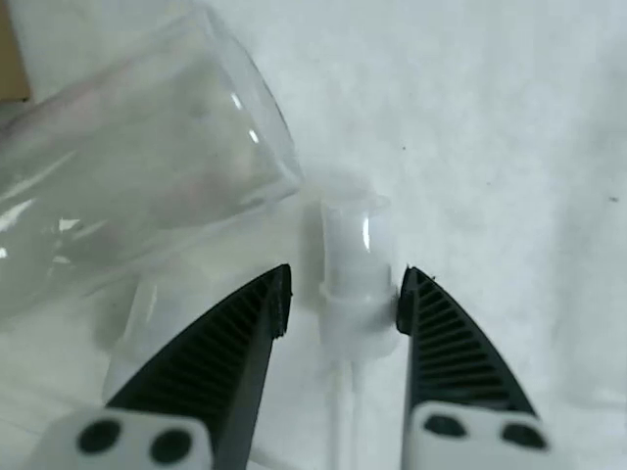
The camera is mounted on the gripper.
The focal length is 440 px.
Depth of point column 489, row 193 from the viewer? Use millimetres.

128 mm.

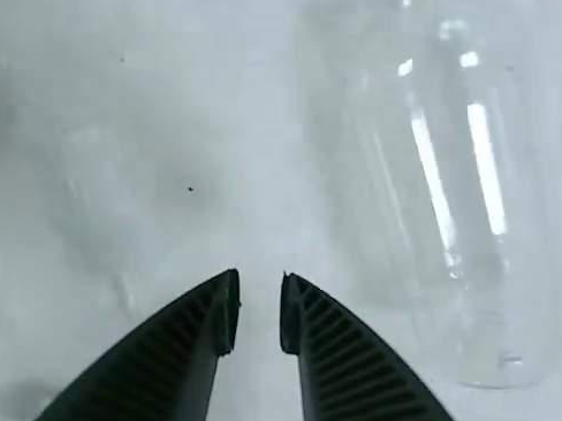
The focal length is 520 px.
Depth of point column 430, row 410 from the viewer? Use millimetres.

89 mm.

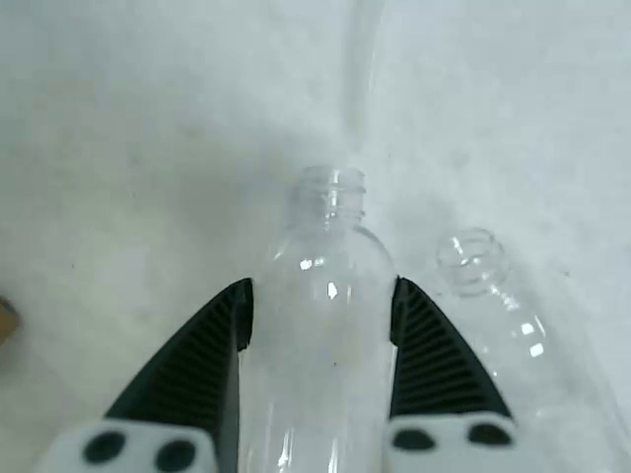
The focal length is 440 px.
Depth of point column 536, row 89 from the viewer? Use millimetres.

123 mm.

